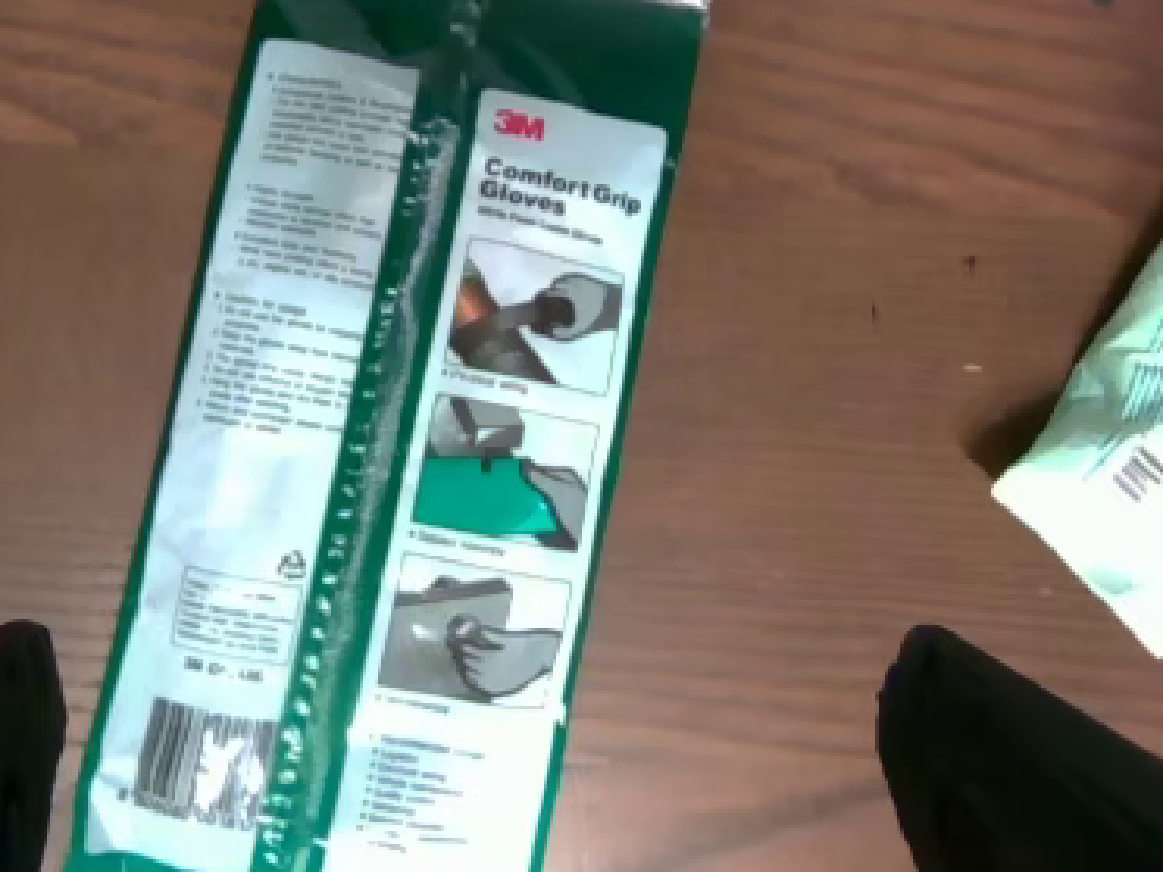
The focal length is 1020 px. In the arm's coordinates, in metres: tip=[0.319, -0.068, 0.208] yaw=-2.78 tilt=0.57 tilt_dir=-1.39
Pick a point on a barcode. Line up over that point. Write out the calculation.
Barcode: pixel (201, 757)
Going straight down, the gripper lands at: (380, 511)
Offset right in the image ≈ -0.048 m
Offset up in the image ≈ -0.066 m
Image right, in the arm's axes = (cos(yaw), sin(yaw)) = (cos(-2.78), sin(-2.78)) = (-0.935, -0.354)
Image up, in the arm's axes = (-sin(yaw), cos(yaw)) = (0.354, -0.935)
Move = offset right * image right + offset up * image up = -0.048 * (-0.935, -0.354) + (-0.066) * (0.354, -0.935) = (0.022, 0.079) m
Goal = tip + move = (0.319, -0.068) + (0.022, 0.079) = (0.341, 0.011) m
Distance to move = sqrt(0.022^2 + 0.079^2) = 0.082 m
Lined up before moving (within 0.02 m)? 0.082 >= 0.02, so no
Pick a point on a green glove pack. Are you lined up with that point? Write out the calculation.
Green glove pack: pixel (326, 739)
Going straight down, the gripper lands at: (380, 511)
Offset right in the image ≈ -0.014 m
Offset up in the image ≈ -0.062 m
Image right, in the arm's axes = (cos(yaw), sin(yaw)) = (cos(-2.78), sin(-2.78)) = (-0.935, -0.354)
Image up, in the arm's axes = (-sin(yaw), cos(yaw)) = (0.354, -0.935)
Move = offset right * image right + offset up * image up = -0.014 * (-0.935, -0.354) + (-0.062) * (0.354, -0.935) = (-0.009, 0.063) m
Goal = tip + move = (0.319, -0.068) + (-0.009, 0.063) = (0.310, -0.005) m
Distance to move = sqrt((-0.009)^2 + 0.063^2) = 0.064 m
Lined up (within 0.02 m)? 0.064 >= 0.02, so no
